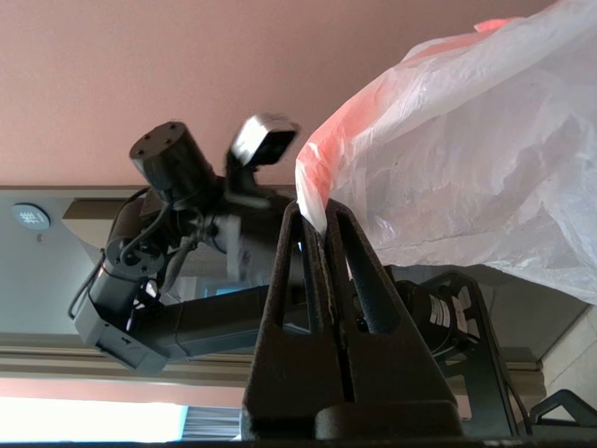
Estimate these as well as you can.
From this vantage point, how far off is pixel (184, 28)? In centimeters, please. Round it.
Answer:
43 centimeters
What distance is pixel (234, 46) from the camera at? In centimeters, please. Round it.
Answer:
45 centimeters
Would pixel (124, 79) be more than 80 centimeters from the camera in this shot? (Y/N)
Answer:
N
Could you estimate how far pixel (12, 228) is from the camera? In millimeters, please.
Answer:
694 millimeters
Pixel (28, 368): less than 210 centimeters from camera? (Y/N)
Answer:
Y
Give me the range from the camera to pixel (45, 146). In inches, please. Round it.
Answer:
22 inches
